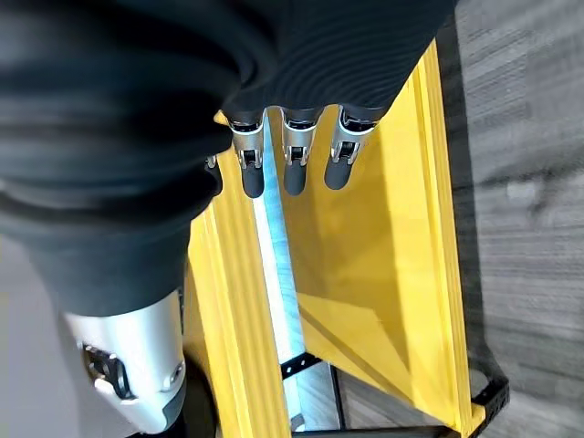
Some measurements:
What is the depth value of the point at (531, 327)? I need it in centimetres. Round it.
46 centimetres
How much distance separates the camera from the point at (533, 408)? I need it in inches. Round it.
19 inches
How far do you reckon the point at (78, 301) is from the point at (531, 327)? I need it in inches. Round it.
24 inches
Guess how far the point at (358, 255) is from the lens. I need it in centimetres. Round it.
52 centimetres
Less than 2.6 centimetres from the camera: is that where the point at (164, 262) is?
No
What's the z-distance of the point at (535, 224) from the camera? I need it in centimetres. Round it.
43 centimetres
